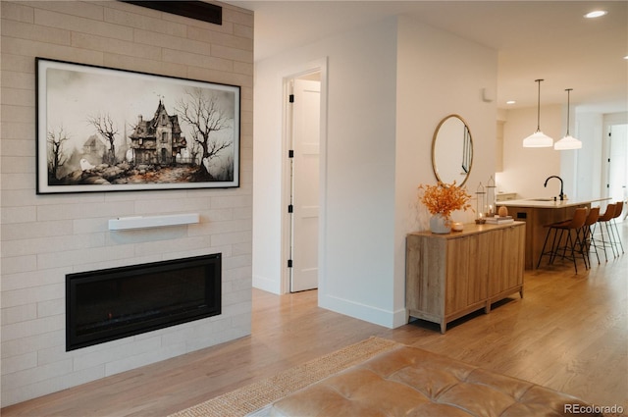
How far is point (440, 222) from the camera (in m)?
4.148
